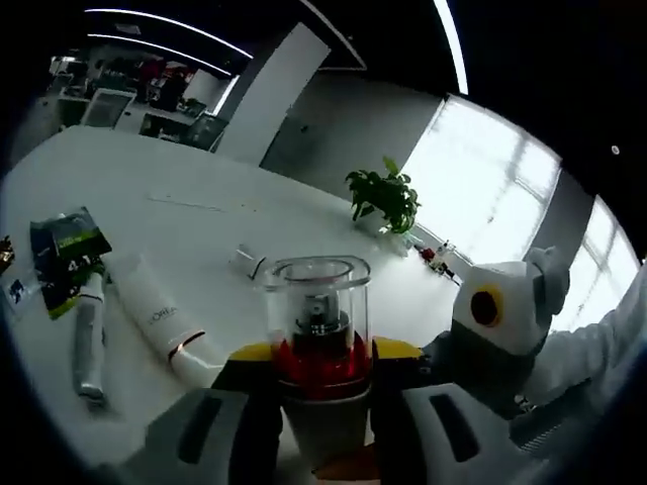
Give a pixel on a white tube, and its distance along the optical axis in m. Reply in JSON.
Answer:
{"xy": [162, 323], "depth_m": 0.119}

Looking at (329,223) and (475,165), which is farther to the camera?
(475,165)

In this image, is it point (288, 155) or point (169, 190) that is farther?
point (288, 155)

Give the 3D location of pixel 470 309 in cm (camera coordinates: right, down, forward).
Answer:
(9.1, 4.3, 10.8)

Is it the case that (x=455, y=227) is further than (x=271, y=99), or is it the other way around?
(x=271, y=99)

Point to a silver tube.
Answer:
[89,337]

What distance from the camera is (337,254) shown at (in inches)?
21.02

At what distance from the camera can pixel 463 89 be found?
150.6 centimetres

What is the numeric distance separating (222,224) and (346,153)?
2.78m

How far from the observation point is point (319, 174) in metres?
3.05

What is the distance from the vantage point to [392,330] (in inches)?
13.23

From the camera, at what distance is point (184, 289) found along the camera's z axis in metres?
0.19

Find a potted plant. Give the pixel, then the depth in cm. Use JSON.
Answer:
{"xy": [384, 198], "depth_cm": 90.1}

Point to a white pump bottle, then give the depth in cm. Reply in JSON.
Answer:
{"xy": [316, 293], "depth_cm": 7.1}

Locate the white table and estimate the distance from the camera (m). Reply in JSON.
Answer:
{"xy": [202, 172], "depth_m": 0.533}

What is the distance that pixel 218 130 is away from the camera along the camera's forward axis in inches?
61.99

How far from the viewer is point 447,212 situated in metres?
2.13

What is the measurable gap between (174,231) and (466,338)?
1.194ft

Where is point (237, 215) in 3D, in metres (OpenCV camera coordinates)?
(-0.192, -0.055, 0.419)

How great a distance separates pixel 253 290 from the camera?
0.26 m

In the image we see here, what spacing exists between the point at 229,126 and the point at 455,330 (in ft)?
9.42

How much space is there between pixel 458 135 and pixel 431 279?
217.7 centimetres
